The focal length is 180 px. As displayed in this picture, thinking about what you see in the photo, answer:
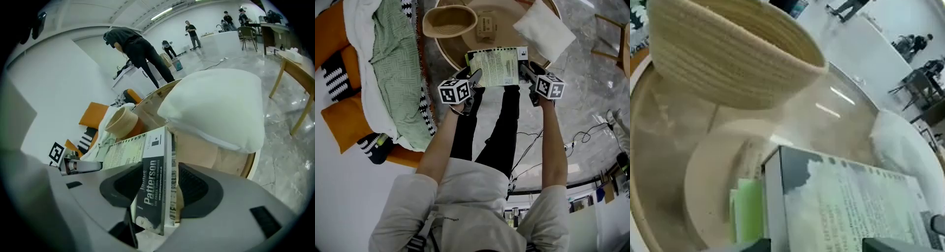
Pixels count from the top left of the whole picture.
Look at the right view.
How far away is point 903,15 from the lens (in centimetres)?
480.9

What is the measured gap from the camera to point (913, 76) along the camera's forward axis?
9.035 feet

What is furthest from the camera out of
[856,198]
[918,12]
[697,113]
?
[918,12]

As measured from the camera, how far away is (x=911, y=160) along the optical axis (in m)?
0.282

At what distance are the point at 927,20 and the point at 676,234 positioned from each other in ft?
24.911

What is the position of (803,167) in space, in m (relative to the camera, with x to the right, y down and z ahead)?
(0.011, 0.031, 0.130)

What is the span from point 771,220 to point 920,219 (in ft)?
0.641

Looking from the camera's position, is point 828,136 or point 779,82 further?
point 828,136

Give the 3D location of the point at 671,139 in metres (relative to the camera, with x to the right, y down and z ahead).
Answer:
(-0.119, 0.010, 0.175)

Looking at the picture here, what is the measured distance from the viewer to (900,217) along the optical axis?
0.494 ft

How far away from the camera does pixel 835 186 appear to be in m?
0.133

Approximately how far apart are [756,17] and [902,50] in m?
6.601

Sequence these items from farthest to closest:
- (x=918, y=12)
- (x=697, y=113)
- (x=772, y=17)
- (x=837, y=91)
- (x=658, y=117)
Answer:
(x=918, y=12) > (x=837, y=91) > (x=772, y=17) > (x=697, y=113) > (x=658, y=117)

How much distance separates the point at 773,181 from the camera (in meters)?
0.123

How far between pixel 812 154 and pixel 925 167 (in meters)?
0.288

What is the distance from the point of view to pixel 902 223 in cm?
14.4

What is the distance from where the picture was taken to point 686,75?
0.572 feet

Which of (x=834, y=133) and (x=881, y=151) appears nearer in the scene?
(x=881, y=151)

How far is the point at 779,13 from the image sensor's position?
24.5 centimetres

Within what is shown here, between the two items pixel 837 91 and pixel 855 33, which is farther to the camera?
pixel 855 33

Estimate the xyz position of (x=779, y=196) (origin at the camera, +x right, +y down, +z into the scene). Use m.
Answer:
(-0.006, 0.045, 0.110)

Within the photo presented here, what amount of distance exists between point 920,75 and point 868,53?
110.4cm

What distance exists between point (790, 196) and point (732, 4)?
263mm
